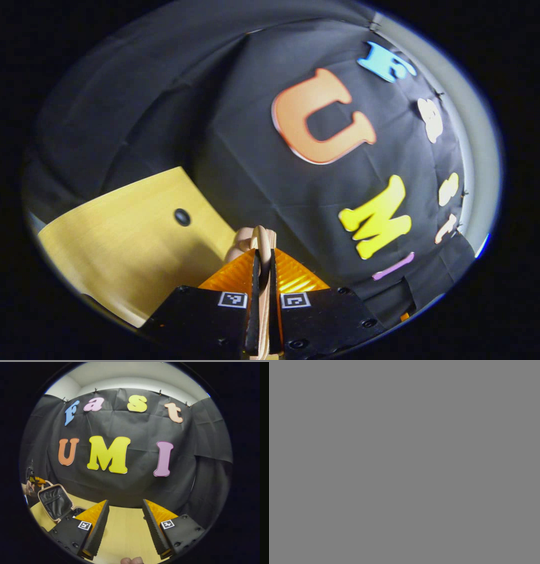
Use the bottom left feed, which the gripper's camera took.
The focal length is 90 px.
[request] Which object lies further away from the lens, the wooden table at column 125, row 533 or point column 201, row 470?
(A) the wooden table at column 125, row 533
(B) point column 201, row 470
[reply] (B) point column 201, row 470
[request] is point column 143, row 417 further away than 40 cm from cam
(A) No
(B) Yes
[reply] (B) Yes
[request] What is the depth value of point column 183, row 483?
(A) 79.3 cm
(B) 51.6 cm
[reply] (A) 79.3 cm
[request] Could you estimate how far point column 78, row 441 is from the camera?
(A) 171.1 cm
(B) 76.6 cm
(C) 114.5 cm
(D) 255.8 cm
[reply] (B) 76.6 cm
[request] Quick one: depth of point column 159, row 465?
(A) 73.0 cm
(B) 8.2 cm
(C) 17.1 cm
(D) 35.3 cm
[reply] (A) 73.0 cm
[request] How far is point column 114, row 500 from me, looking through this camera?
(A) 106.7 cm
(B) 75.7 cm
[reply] (B) 75.7 cm
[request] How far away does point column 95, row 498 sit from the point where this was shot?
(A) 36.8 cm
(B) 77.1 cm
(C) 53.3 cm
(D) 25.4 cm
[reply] (B) 77.1 cm
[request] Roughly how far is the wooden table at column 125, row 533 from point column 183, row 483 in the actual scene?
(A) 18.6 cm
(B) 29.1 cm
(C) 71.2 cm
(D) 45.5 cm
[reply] (C) 71.2 cm
